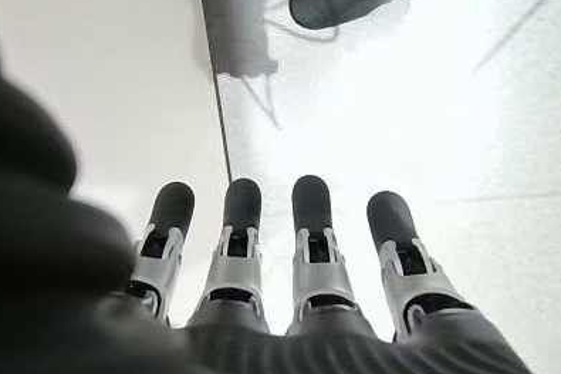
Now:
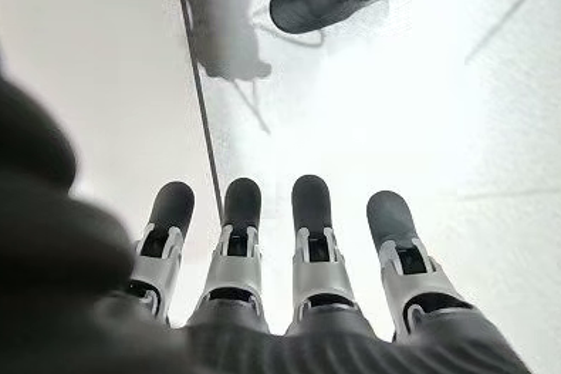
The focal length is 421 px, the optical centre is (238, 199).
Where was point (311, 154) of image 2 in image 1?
[323, 152]
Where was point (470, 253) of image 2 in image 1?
[486, 255]
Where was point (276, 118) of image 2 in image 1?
[292, 115]
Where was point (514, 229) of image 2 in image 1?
[532, 232]
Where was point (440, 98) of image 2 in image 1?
[460, 98]
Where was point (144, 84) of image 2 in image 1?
[163, 80]
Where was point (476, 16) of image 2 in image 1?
[500, 14]
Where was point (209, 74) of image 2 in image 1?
[221, 70]
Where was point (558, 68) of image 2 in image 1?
out of view
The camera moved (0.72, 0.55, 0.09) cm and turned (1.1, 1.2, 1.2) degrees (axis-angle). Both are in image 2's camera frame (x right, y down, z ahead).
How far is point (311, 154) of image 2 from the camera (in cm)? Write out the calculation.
Match in image 1: (323, 152)
Lens distortion: small
Without the rotation = (323, 152) rotated by (-1.1, -1.2, -1.2) degrees = (313, 159)
Disparity in y = 159 - 154 = 5 px, too small to triangulate
Estimated depth ≈ 56.8 cm
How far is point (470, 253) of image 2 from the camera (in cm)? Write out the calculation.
Match in image 1: (486, 255)
Lens distortion: small
Without the rotation = (486, 255) rotated by (-1.1, -1.2, -1.2) degrees = (476, 257)
Disparity in x = 476 - 470 = 6 px, too small to triangulate
Estimated depth ≈ 54.5 cm
